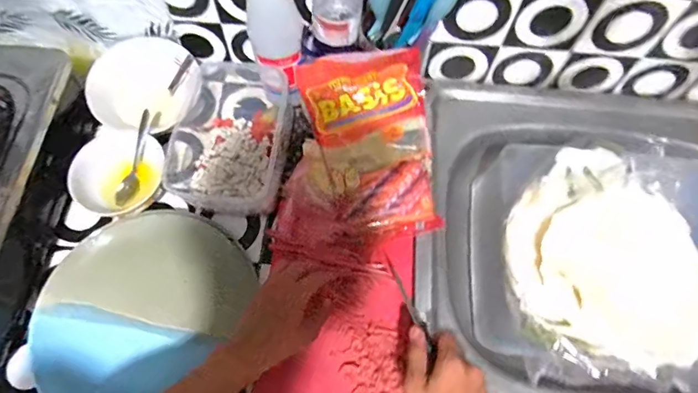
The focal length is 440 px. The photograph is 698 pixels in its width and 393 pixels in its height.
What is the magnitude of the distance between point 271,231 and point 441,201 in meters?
0.238

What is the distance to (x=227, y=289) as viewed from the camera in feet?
1.838

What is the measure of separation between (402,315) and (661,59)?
49.4 centimetres

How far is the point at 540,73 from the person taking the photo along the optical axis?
2.140 ft

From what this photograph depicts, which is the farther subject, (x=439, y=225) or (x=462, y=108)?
(x=462, y=108)

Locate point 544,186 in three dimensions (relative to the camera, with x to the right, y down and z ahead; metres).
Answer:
(0.241, -0.012, 0.543)

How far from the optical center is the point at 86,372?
522 mm

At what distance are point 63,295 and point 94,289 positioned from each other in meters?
0.032

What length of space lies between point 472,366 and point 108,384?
420 millimetres

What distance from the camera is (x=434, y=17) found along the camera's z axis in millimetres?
485

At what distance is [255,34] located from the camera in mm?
570

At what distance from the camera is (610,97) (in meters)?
0.666

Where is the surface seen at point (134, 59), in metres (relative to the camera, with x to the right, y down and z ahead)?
(-0.306, -0.195, 0.628)

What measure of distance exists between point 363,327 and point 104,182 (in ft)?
1.263

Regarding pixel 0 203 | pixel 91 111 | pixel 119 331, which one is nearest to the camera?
pixel 0 203

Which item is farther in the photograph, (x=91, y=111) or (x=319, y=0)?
(x=91, y=111)

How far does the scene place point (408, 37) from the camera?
52.3cm

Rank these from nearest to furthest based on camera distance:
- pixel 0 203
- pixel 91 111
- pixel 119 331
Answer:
pixel 0 203
pixel 119 331
pixel 91 111

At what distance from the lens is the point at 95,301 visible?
54.1 centimetres

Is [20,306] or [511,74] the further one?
[511,74]

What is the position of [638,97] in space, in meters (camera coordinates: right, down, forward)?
(0.439, -0.151, 0.669)

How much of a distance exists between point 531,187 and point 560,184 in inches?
1.36

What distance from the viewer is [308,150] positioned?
0.584 m
